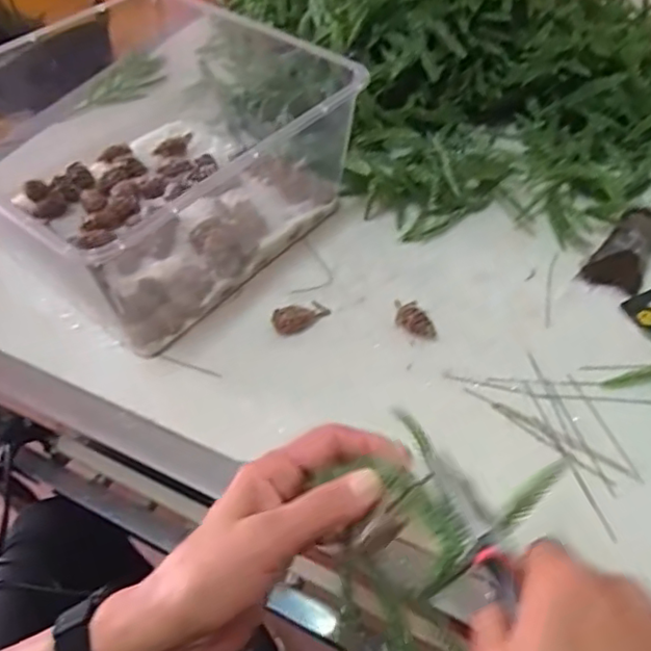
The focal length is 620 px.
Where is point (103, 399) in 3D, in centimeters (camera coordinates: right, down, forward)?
(-17.4, 5.8, 49.6)

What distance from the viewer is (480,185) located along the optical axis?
631 millimetres

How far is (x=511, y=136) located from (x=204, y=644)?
596mm

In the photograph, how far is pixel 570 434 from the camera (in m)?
0.466

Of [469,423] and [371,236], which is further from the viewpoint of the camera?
[371,236]

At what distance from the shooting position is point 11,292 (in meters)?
0.562

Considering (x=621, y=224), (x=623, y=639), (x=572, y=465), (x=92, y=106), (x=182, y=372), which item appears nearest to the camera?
(x=623, y=639)

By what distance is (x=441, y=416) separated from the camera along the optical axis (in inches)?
18.89

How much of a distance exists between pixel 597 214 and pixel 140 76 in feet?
1.867

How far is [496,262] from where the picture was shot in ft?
1.911

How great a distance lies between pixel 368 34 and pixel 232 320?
335 mm

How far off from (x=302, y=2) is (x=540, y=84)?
0.949 ft

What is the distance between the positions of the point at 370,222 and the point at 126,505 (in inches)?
15.54

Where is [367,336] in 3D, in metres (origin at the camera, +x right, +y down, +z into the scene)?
(0.036, 0.009, 0.528)

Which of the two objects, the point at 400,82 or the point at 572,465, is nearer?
the point at 572,465

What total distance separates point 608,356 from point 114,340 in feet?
1.339

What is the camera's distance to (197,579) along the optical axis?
10.91 inches

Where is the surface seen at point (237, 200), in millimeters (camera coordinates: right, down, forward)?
(-83, -118, 584)

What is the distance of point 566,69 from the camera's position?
64.7cm

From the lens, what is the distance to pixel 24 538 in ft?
2.139

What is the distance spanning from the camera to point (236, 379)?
50.1 centimetres

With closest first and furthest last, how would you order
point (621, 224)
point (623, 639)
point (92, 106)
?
point (623, 639), point (621, 224), point (92, 106)

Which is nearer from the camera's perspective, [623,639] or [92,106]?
[623,639]
